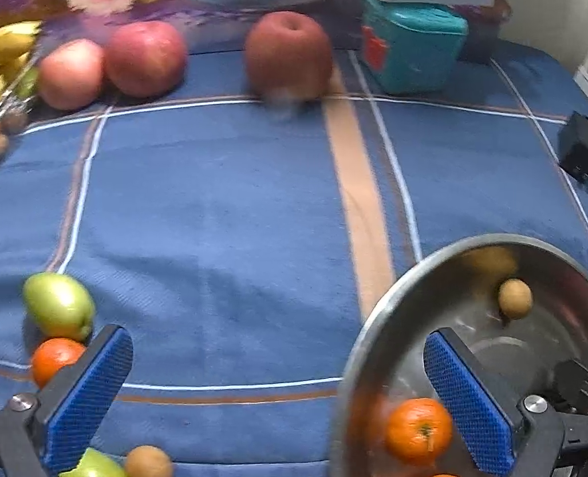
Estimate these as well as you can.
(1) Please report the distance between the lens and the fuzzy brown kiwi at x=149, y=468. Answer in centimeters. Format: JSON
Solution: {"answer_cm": 13.8}
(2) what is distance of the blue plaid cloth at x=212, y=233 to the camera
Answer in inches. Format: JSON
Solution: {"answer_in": 8.6}
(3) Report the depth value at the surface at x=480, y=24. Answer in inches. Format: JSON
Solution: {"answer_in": 12.0}
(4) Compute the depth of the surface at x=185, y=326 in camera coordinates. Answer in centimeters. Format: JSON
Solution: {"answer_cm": 19.1}
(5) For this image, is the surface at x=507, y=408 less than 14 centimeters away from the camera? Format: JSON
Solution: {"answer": true}
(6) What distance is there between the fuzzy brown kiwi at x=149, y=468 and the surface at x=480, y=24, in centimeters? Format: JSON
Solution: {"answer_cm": 48.6}
